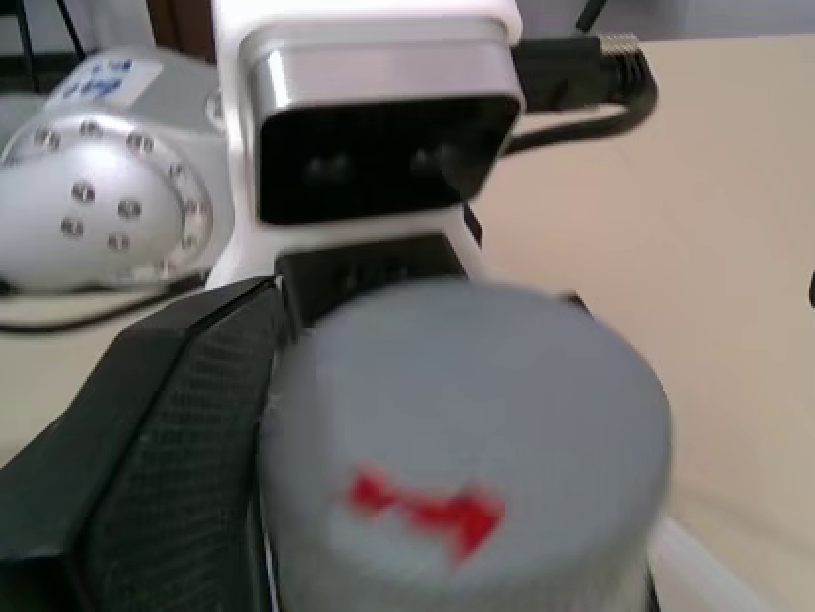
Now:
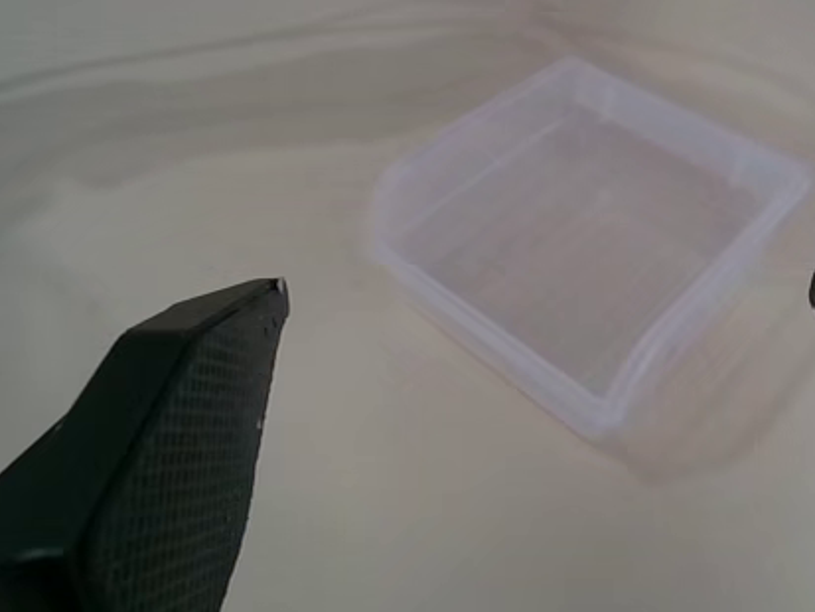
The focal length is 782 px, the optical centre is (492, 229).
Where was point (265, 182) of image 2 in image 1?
hidden
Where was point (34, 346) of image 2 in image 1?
out of view
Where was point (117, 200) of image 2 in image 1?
hidden
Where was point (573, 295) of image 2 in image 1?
out of view
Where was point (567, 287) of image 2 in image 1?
out of view
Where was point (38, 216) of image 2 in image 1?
hidden
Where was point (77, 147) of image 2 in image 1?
hidden
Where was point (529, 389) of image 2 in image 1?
out of view
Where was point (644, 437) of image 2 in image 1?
out of view
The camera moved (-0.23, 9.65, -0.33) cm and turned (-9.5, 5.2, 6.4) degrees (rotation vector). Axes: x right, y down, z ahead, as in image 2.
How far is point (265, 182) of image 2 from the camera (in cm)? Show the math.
In image 1: hidden, so can't triangulate
Depth ≈ 29.6 cm
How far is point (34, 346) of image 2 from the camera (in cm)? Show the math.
In image 1: out of view, so can't triangulate
Depth ≈ 24.2 cm
